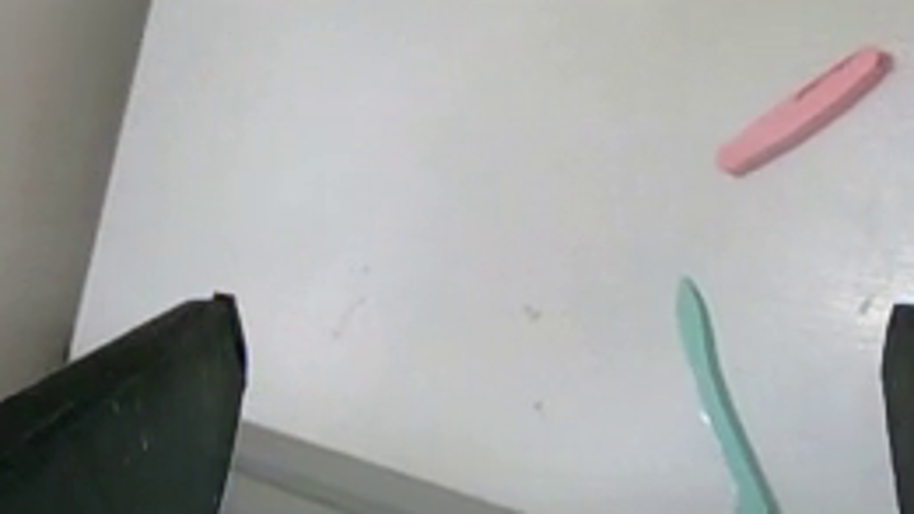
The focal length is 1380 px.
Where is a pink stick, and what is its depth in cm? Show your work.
Location: (803, 110)
Endpoints: (724, 170), (886, 54)
Apparent span = √((886 − 724)² + (170 − 54)²) = 199 px
Real span ≈ 7.8 cm
Depth = focal length × real span / apparent span = 1380 × 7.8 / 199 = 54.1 cm
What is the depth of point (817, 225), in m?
0.508
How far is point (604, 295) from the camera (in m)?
0.571
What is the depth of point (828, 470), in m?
0.485
